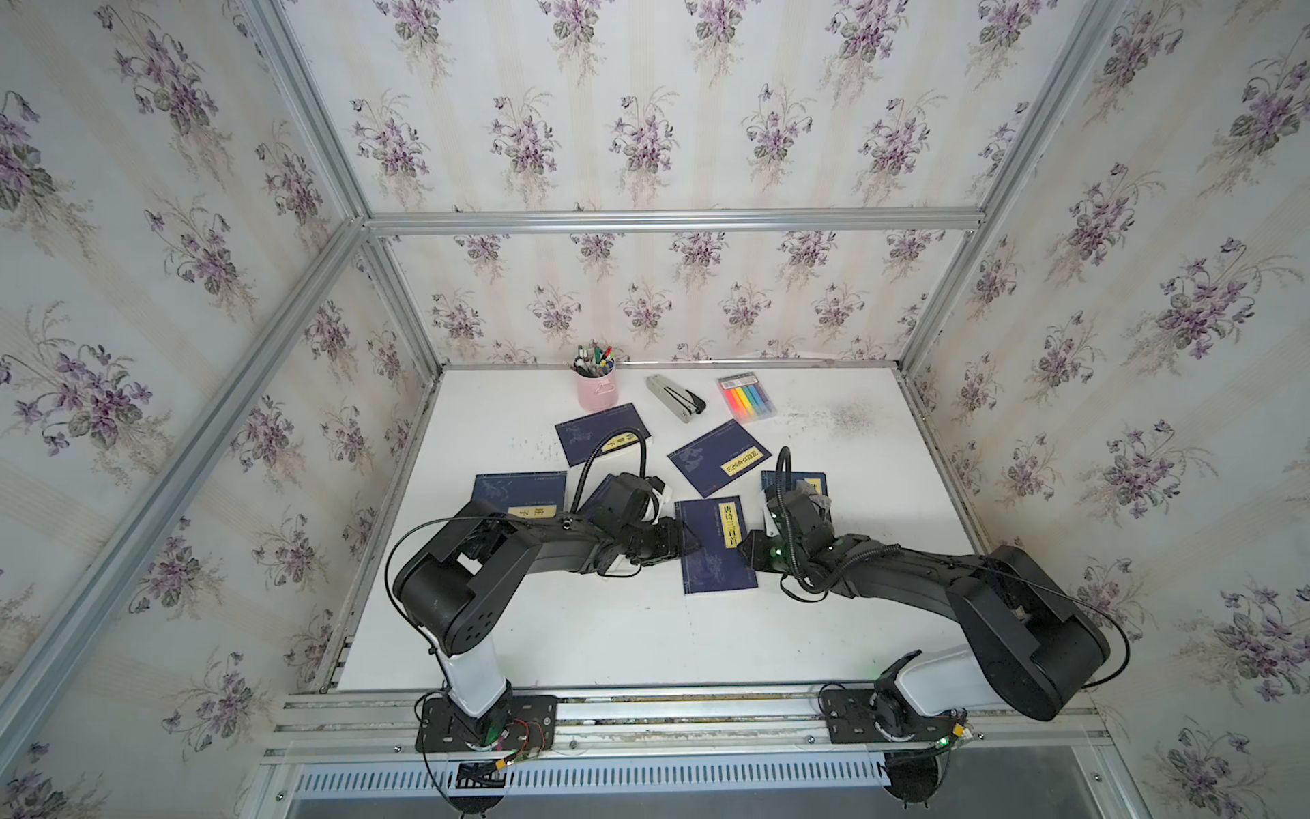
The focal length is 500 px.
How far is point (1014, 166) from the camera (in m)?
0.886
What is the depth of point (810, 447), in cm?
109.8
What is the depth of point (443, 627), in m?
0.464
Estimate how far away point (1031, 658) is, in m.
0.438
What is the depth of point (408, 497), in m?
1.007
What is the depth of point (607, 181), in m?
0.954
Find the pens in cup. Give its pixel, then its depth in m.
(591, 362), 1.094 m
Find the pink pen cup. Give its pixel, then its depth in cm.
(595, 394), 108.0 cm
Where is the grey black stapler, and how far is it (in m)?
(679, 401), 1.135 m
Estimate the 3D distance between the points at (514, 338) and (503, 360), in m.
0.075
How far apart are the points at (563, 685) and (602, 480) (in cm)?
37.5
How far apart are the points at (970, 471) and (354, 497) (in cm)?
126.1
